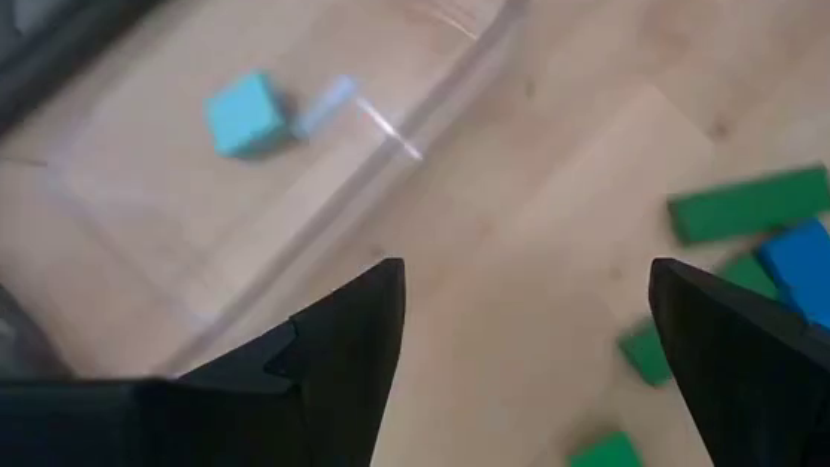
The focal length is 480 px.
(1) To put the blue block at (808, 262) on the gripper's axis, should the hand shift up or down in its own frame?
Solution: Shift down.
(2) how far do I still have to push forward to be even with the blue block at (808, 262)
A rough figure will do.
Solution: About 10 centimeters along the axis.
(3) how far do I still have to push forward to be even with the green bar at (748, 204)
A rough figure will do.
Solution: About 12 centimeters along the axis.
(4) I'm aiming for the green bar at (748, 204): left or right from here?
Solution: Pretty sure it's right.
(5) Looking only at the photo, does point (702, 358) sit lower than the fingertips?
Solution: Yes.
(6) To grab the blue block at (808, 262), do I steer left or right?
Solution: I'm going with right.
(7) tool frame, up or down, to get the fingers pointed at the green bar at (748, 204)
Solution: It's down in the gripper's frame.
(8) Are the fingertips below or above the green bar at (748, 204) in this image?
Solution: The fingertips appear below the green bar at (748, 204) in the image.
